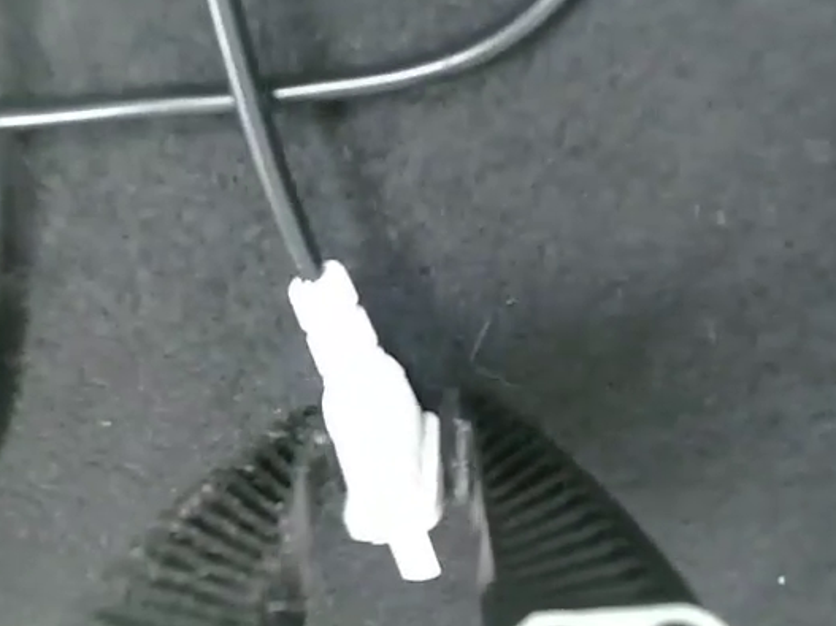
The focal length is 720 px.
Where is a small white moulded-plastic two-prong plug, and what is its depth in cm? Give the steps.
Location: (370, 433)
Opposite edges: (328, 432), (420, 409)
Span in the image = √((420 − 328)² + (432 − 409)²) = 95 px
Physical span ≈ 1.5 cm
Depth = focal length × physical span ÷ span in the image = 720 × 1.5 ÷ 95 = 11.4 cm
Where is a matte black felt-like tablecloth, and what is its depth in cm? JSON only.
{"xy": [708, 189], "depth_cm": 10.1}
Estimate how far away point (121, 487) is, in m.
0.13
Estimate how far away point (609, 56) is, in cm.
9.3
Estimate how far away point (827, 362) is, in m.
0.11
